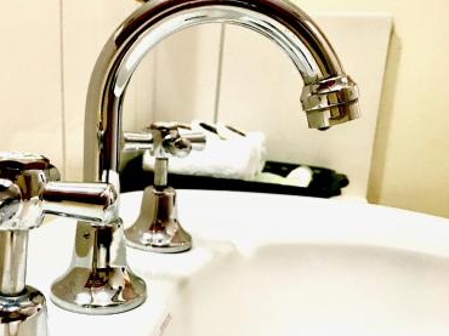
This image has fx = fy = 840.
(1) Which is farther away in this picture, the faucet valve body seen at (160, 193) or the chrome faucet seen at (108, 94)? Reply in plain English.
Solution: As for the faucet valve body seen at (160, 193) and the chrome faucet seen at (108, 94), the farther away is the faucet valve body.
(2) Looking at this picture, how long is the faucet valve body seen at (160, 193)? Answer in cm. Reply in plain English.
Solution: The actual length of the faucet valve body seen at (160, 193) is close to 8.6 cm.
